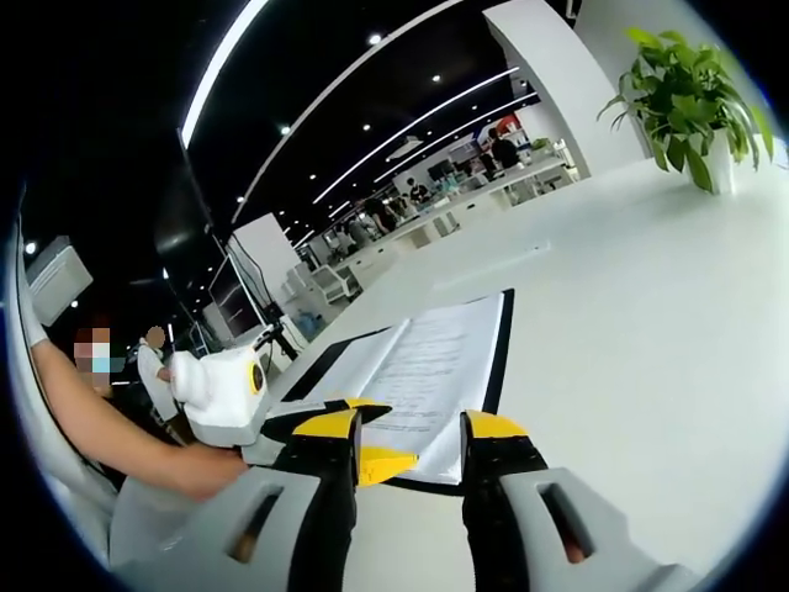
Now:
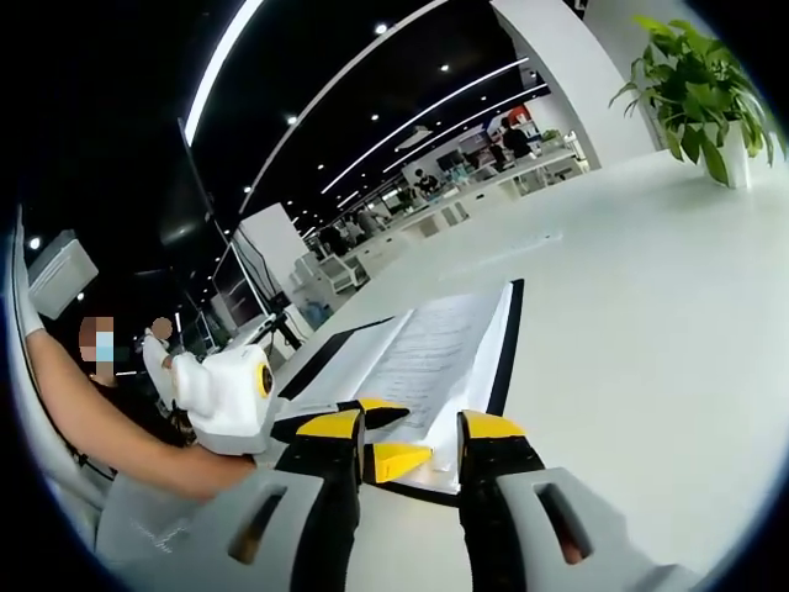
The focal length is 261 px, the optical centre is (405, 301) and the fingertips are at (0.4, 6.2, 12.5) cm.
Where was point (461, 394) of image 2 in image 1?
[458, 398]
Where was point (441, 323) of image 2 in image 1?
[437, 331]
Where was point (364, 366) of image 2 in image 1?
[364, 373]
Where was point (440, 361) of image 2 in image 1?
[437, 366]
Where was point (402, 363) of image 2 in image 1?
[400, 368]
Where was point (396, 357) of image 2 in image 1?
[395, 363]
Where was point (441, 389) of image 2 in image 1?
[439, 392]
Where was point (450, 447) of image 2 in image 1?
[452, 447]
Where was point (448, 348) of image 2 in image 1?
[444, 354]
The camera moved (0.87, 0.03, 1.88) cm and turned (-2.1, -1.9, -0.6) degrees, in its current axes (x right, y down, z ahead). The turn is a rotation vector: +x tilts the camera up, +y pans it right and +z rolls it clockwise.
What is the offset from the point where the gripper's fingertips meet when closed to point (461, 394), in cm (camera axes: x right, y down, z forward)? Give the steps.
Same point in image 1: (458, 398)
Lens distortion: small
With the camera's turn undone = (458, 398) rotated by (2.1, 1.9, 0.6) degrees = (465, 388)
Shift in y = 388 − 394 = -6 px, too small to triangulate
Depth by eye ≈ 22.2 cm
Right of the camera ≈ 5.0 cm
Down from the camera ≈ 8.4 cm
Offset = (right, down, depth) − fingertips = (5.0, 8.4, 22.2) − (0.4, 6.2, 12.5) = (4.6, 2.2, 9.7) cm
Between the fingers? no
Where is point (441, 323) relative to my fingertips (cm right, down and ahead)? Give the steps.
Same point in image 1: (437, 331)
Lens distortion: small
With the camera's turn undone = (437, 331) rotated by (2.1, 1.9, 0.6) degrees = (445, 322)
Shift in x = 445 − 441 = 4 px, too small to triangulate
Depth by eye ≈ 36.3 cm
Right of the camera = (x − centre x) × depth ÷ focal length = (441 − 405) × 36.3 ÷ 261 = 5.0 cm
Down from the camera = (y − centre y) × depth ÷ focal length = (323 − 301) × 36.3 ÷ 261 = 3.1 cm
Offset = (right, down, depth) − fingertips = (5.0, 3.1, 36.3) − (0.4, 6.2, 12.5) = (4.6, -3.1, 23.8) cm
Between the fingers? no
